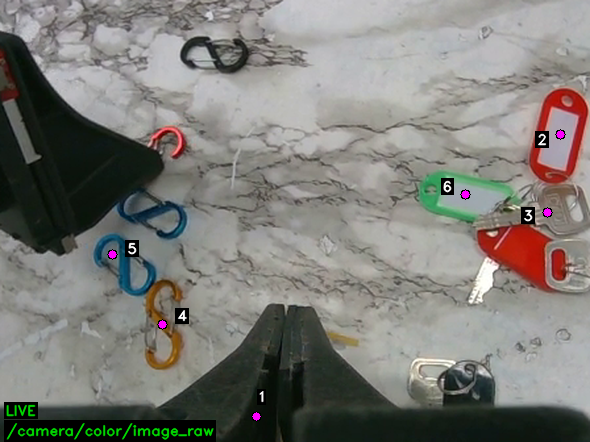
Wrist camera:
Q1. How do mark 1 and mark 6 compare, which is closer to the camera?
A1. Mark 1.

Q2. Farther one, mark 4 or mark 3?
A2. Mark 4, by depth.

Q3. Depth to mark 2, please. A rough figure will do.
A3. About 0.25 m.

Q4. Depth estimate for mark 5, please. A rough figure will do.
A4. About 0.33 m from the camera.

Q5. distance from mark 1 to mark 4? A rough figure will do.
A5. It comes to 0.23 m.

